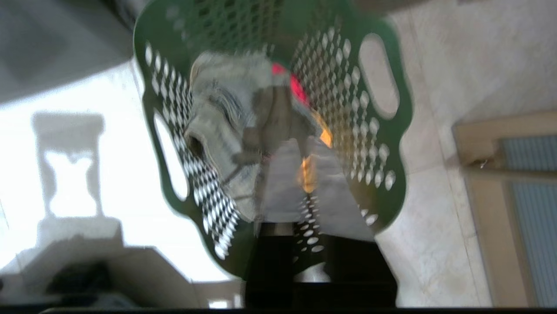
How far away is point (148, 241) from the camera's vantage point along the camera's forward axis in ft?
2.099

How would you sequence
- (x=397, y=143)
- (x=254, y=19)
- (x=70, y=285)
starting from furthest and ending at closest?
1. (x=70, y=285)
2. (x=254, y=19)
3. (x=397, y=143)

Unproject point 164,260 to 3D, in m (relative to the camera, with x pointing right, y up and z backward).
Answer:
(-0.267, -0.234, -0.643)

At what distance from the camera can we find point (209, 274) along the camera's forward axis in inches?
25.87

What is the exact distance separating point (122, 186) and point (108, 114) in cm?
16.7

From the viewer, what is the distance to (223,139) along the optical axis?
42.9 centimetres

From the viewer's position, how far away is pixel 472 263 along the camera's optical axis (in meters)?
0.733

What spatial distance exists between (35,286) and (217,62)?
0.631 metres

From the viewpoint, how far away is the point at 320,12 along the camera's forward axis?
432mm

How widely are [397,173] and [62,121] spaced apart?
0.703 meters

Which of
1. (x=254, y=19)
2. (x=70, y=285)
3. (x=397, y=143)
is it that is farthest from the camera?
(x=70, y=285)

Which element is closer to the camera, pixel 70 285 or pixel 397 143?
pixel 397 143

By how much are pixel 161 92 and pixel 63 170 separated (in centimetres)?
42.2

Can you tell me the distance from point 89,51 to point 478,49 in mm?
928

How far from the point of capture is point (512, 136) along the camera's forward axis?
0.570m

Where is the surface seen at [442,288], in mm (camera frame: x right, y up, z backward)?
(422, -338, -723)

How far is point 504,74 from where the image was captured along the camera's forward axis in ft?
2.466

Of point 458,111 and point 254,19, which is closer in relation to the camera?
point 254,19

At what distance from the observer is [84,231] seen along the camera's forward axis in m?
0.625

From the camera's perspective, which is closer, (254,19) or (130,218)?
(254,19)

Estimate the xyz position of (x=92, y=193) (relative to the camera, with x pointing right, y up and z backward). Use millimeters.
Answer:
(-426, -79, -629)

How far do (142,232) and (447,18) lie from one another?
934 mm

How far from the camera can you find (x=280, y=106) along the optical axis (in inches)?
22.37
